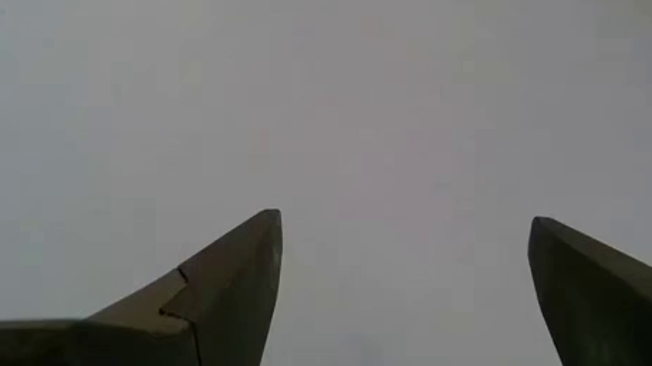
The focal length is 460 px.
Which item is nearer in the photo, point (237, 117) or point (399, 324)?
point (399, 324)

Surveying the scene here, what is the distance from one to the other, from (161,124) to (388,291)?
132mm

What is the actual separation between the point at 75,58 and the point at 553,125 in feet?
0.817

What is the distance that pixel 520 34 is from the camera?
26.2 cm

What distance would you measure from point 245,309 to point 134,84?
182 mm

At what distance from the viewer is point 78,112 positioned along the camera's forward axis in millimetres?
223

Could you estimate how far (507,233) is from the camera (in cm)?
21.7

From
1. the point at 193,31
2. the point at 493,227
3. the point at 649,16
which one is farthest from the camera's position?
the point at 649,16

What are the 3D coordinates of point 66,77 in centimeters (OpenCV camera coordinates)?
(-12.4, -5.1, 22.9)

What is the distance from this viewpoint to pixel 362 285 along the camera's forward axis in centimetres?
20.4

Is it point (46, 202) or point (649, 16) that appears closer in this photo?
point (46, 202)

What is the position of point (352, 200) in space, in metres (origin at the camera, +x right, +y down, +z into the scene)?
(0.013, 0.008, 0.217)

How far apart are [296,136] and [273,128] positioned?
1.2cm

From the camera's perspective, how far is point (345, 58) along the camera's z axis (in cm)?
24.6

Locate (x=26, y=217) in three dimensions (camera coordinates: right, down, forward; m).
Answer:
(-0.125, 0.014, 0.204)

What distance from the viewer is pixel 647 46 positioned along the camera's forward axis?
0.878 feet

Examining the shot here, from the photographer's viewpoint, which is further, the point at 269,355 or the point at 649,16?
the point at 649,16

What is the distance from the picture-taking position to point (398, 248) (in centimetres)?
21.0

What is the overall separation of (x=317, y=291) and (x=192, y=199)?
6.9cm

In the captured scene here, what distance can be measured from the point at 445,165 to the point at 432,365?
9.4 centimetres

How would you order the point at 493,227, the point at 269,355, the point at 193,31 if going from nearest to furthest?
the point at 269,355 → the point at 493,227 → the point at 193,31

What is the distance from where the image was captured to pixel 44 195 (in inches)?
8.18

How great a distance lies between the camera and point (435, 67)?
0.815 ft
